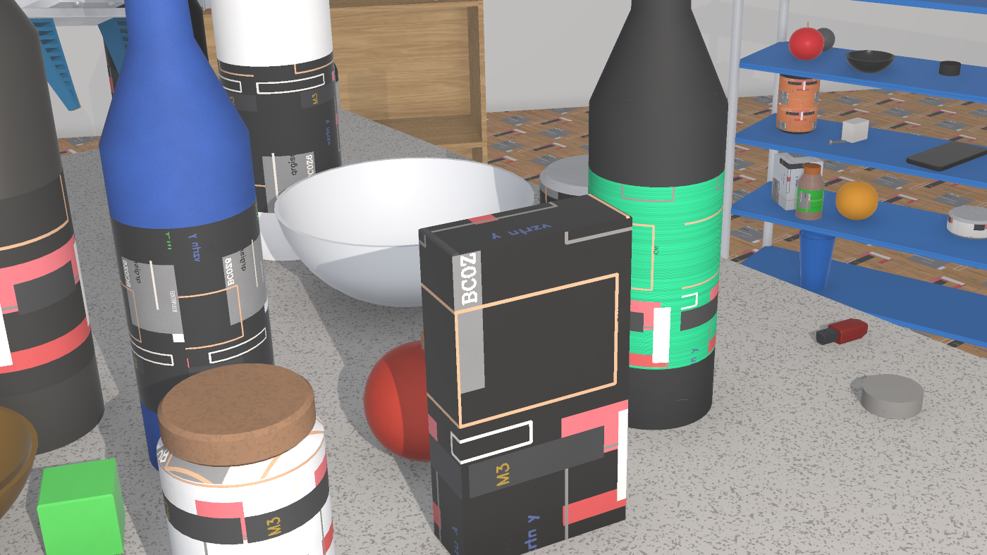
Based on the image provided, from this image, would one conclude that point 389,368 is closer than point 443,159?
Yes

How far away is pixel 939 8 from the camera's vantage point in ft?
6.44

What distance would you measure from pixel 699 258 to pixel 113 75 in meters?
0.49

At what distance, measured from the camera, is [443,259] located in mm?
535

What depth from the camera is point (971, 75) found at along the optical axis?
2.09 m

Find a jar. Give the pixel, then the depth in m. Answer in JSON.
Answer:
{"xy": [244, 464], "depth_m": 0.490}

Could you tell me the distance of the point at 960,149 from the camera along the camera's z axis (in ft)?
7.03

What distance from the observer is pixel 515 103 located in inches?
157.83

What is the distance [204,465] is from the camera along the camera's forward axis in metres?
0.49

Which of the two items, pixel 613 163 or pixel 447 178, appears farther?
pixel 447 178

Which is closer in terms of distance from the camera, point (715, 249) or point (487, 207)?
point (715, 249)

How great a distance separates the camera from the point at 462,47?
2.80m

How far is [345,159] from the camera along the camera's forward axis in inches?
46.76

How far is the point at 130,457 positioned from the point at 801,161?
179.7 centimetres

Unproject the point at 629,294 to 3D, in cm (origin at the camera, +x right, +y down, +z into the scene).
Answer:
(6.5, 0.8, 57.9)

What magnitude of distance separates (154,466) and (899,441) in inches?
16.62

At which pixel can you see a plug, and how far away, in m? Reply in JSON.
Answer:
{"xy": [842, 332], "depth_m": 0.801}

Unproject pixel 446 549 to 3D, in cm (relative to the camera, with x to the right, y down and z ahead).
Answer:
(-2.3, 13.6, 61.1)

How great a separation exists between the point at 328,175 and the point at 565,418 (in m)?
0.42
